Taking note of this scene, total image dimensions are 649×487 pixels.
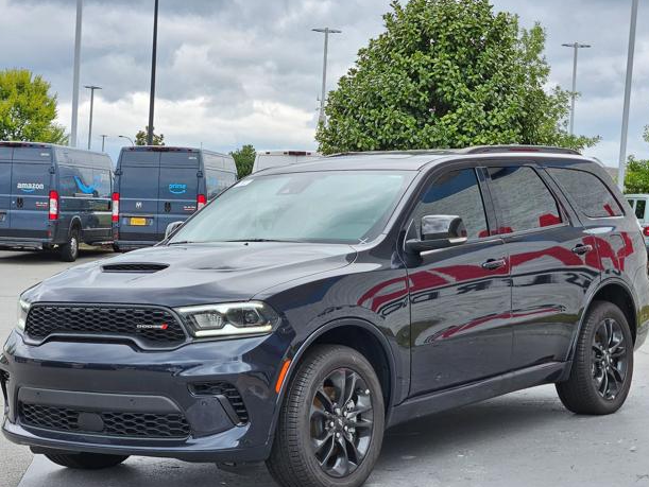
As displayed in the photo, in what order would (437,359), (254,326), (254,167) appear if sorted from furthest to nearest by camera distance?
(254,167)
(437,359)
(254,326)

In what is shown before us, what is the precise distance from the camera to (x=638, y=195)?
27496 mm

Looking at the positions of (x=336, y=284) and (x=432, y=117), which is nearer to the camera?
(x=336, y=284)

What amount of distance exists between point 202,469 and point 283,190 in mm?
1675

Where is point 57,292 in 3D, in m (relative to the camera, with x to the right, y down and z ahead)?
(-1.24, 0.23, 5.27)

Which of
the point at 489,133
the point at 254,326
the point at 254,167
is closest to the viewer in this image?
the point at 254,326

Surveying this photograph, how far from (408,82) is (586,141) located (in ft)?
80.6

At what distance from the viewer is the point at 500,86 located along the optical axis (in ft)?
64.4

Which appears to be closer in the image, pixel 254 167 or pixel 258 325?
pixel 258 325

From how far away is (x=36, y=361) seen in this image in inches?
202

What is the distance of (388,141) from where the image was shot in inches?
762

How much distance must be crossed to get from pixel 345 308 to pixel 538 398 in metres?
3.37

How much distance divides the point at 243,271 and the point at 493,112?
48.3 feet

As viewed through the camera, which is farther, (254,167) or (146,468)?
(254,167)

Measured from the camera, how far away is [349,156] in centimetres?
701

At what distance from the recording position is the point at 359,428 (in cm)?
553

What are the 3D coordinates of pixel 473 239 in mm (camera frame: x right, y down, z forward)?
(845, -24, 6458)

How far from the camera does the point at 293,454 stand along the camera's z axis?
5.09 meters

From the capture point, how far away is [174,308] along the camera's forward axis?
195 inches

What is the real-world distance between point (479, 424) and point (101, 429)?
9.92 ft

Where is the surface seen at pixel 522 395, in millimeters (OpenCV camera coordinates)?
(1467, 1128, 8439)

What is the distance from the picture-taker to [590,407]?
24.6 feet

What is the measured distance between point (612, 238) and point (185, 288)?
378cm
